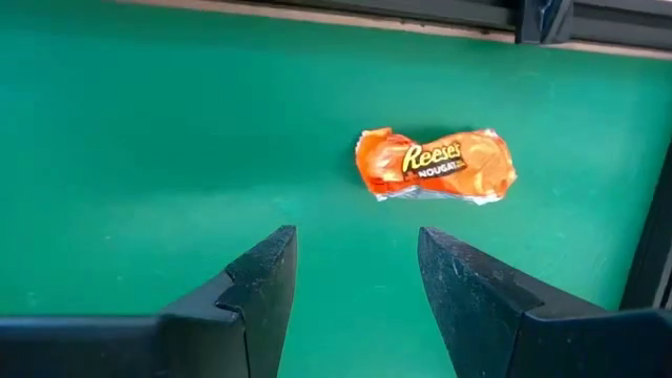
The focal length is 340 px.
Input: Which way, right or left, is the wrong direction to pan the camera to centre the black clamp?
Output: left
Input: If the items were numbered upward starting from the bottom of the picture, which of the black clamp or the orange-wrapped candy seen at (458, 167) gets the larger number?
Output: the black clamp
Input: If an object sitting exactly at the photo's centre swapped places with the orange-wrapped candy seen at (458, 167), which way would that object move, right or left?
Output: right
